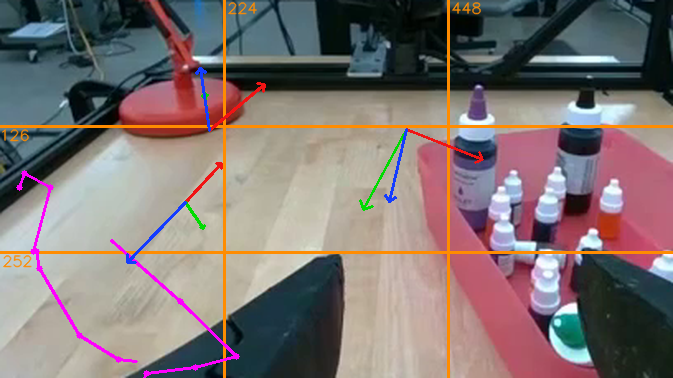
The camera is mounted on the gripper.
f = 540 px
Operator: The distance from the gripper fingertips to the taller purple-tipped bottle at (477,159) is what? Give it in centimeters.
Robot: roughly 31.5 cm
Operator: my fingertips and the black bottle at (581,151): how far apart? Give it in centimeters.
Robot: roughly 36.4 cm
